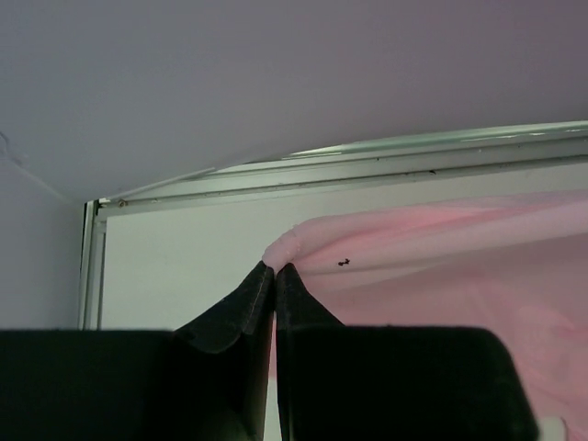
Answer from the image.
- Which one's further back, the point at (x=62, y=48) or the point at (x=280, y=75)?
= point at (x=280, y=75)
- Can you tell how far the point at (x=363, y=188) is from the camera? Give it in cm.
= 51.4
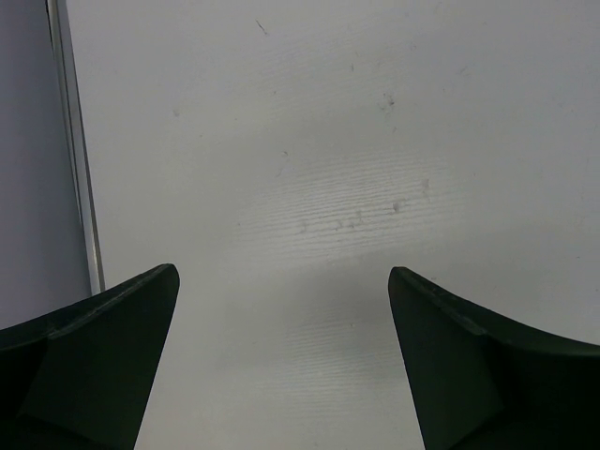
- Which one's further back, the point at (x=164, y=157) or the point at (x=398, y=233)?
= point at (x=164, y=157)
- Can you tell how far the point at (x=580, y=304) is from the camera? Give it in cm.
= 26.4
